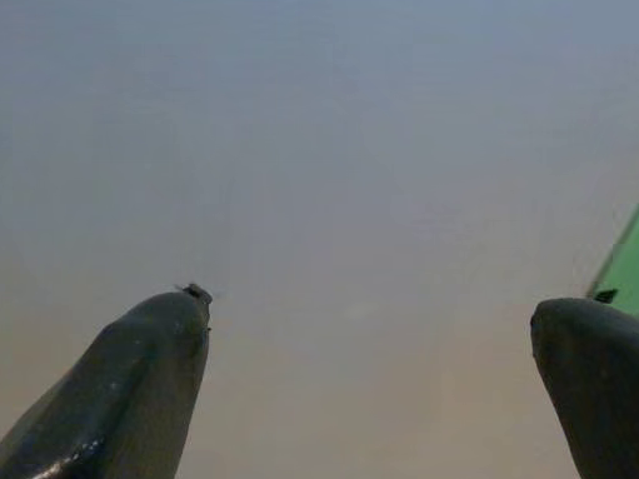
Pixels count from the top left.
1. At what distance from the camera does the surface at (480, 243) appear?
~36.2 centimeters
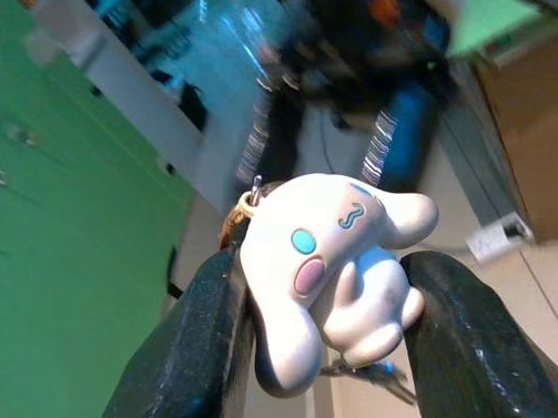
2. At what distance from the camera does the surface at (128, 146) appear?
~78.3 centimeters
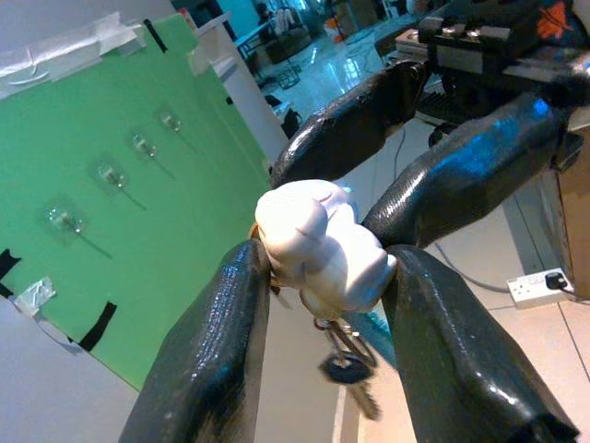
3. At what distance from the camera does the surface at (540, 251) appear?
~97.5 centimeters
